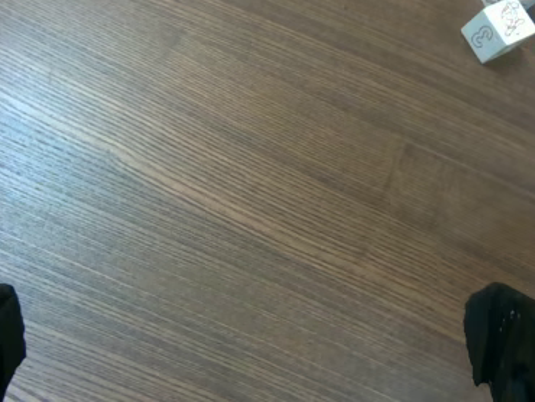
- How far would the fingers have to move in a straight line to touch the pale cube at pixel (501, 26) (centimetres)?
- 29.9 centimeters.
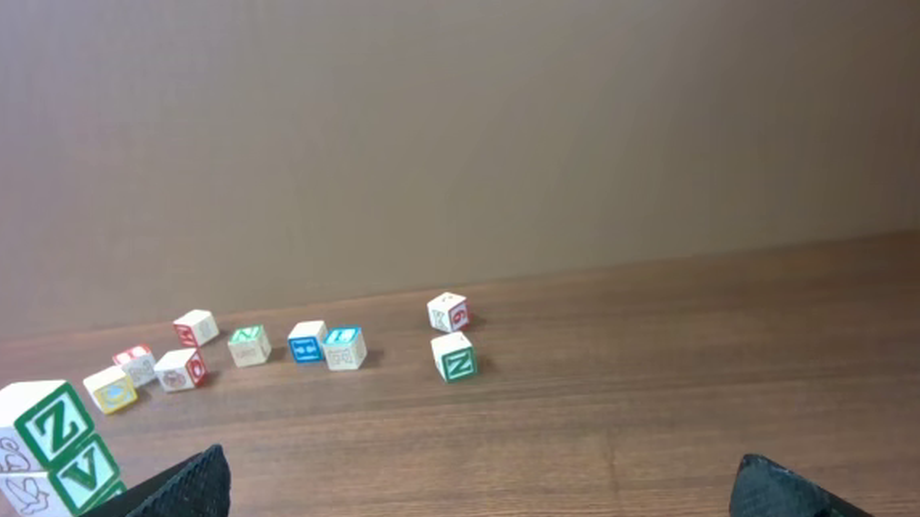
- How far would the fingers have to move in a straight line to touch the top block at pixel (31, 419) (centimetres)?
- 23.5 centimeters.
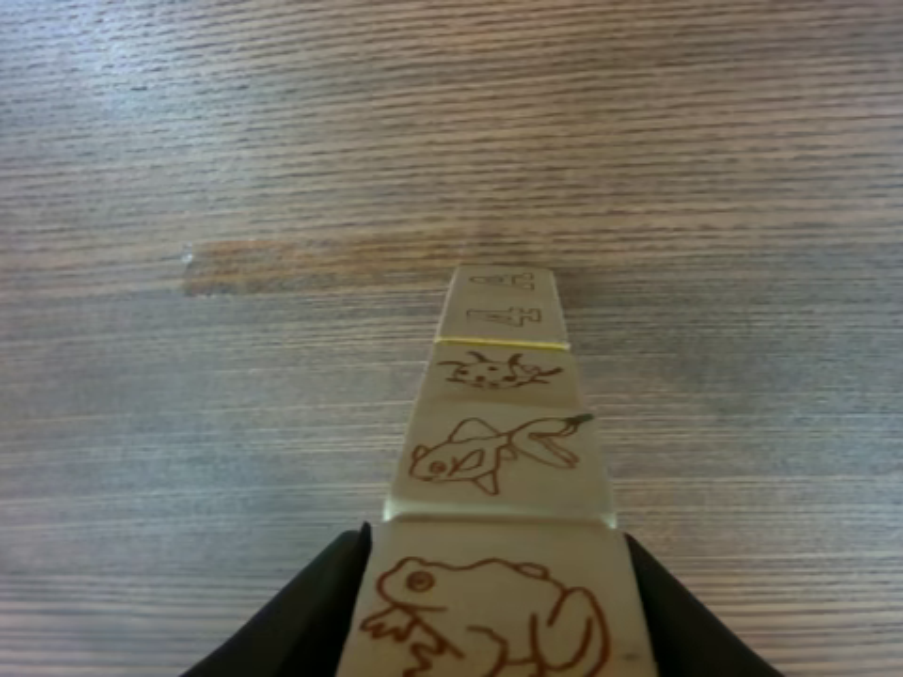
- How far would the fingers have to move in a straight line to touch the top block (centimetres)?
- 6.8 centimeters.
